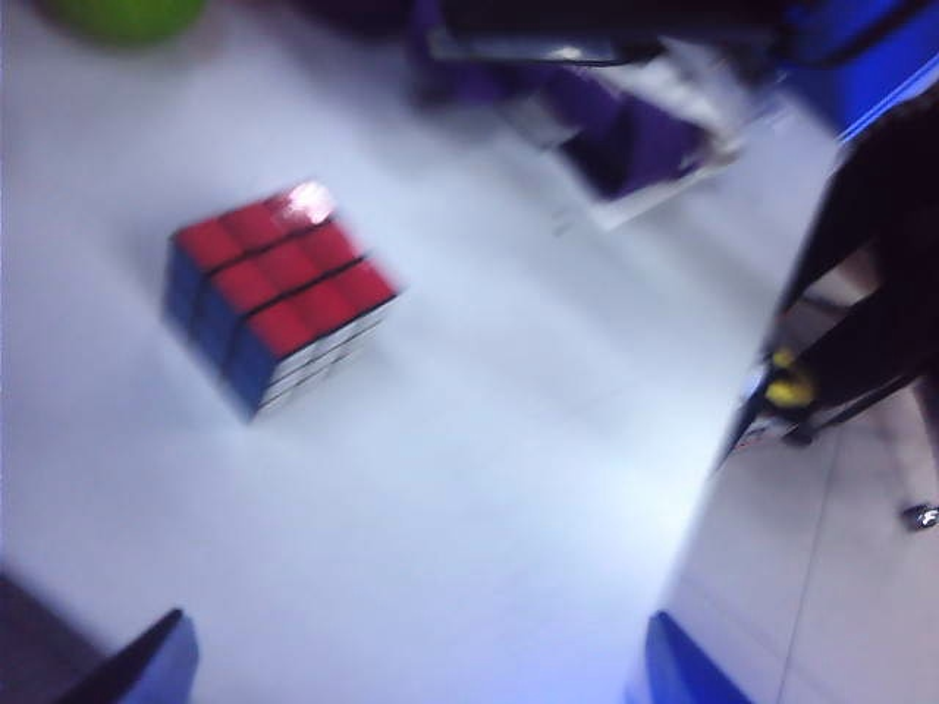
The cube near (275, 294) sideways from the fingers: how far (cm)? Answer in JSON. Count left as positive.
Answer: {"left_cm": 6.2}
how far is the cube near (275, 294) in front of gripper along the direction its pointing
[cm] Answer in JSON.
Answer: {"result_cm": 14.3}
